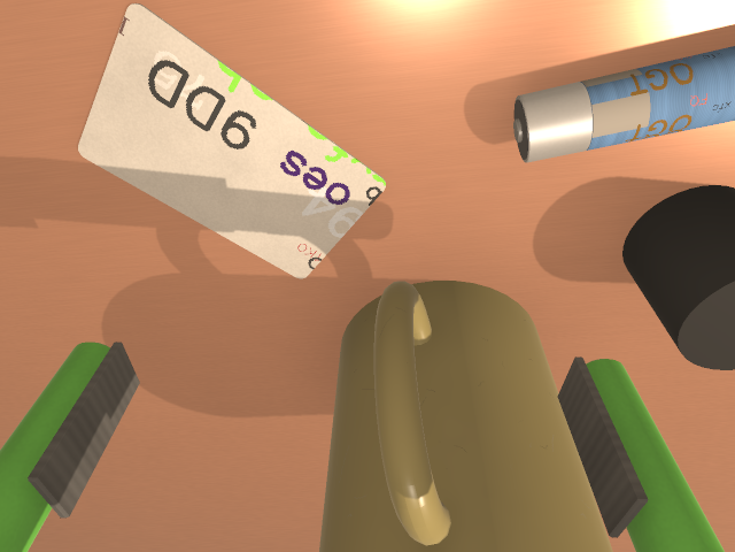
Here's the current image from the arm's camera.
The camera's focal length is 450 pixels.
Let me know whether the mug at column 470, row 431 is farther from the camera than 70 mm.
yes
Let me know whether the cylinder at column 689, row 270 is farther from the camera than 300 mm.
no
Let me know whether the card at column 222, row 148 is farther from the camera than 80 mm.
yes
